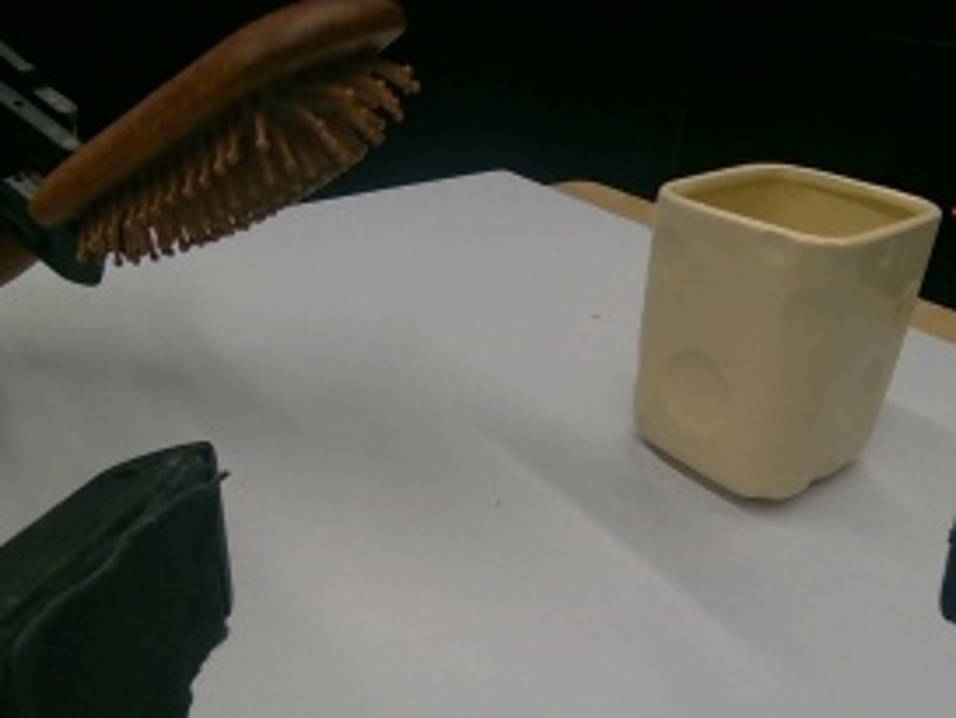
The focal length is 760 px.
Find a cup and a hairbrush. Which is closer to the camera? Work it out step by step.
Cup: pixel (779, 323), depth ≈ 25.4 cm
Hairbrush: pixel (211, 120), depth ≈ 21.9 cm
Comparison: 21.9 < 25.4
Closer: hairbrush
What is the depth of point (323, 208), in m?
0.603
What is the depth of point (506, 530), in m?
0.286
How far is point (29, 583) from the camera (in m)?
0.060
